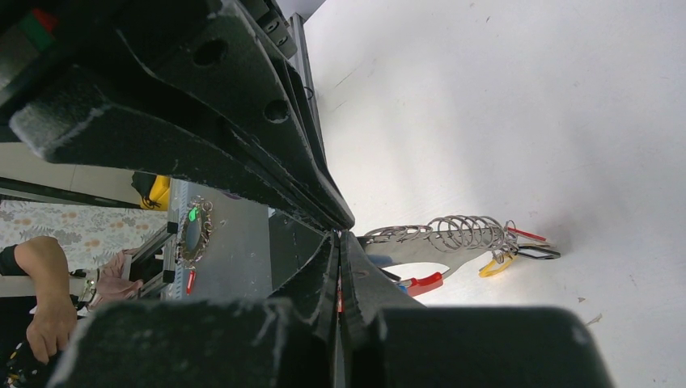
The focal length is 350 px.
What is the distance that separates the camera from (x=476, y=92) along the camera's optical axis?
37.9 cm

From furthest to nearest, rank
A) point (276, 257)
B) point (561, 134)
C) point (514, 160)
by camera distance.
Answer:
point (276, 257) > point (514, 160) > point (561, 134)

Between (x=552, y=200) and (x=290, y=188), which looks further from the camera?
(x=552, y=200)

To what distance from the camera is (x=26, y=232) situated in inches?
81.96

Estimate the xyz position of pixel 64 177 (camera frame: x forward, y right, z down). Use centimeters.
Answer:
(233.5, -188.4, -13.4)

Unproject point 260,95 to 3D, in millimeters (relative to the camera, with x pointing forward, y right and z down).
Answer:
(97, -23, -28)

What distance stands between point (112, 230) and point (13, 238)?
492mm

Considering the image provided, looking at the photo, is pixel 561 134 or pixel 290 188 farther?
pixel 561 134

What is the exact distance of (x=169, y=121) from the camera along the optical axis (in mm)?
87

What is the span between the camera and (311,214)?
0.481 ft

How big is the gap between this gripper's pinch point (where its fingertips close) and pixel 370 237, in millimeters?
36

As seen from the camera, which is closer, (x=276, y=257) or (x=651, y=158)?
(x=651, y=158)

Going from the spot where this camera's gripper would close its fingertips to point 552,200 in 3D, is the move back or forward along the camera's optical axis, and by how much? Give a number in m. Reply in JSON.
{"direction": "forward", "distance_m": 0.151}

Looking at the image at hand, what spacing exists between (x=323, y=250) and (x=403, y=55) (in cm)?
42.0

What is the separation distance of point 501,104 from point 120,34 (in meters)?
0.358

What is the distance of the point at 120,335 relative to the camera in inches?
1.24

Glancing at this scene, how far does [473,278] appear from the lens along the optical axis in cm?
33.2

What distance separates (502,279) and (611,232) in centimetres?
9.2

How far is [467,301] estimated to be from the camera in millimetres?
332

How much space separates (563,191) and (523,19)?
0.191 m

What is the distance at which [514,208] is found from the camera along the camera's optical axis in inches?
12.68

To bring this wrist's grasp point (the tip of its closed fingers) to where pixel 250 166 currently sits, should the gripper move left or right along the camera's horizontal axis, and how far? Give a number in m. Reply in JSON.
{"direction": "left", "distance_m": 0.030}

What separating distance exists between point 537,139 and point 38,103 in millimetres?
351

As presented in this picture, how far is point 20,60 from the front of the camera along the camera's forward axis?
0.069 m

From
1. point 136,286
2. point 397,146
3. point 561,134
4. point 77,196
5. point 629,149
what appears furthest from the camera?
point 77,196

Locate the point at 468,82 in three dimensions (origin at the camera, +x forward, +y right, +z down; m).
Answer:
(0.388, 0.140, -0.128)

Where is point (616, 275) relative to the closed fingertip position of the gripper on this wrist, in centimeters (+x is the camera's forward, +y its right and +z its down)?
(11.0, 20.7, 4.1)
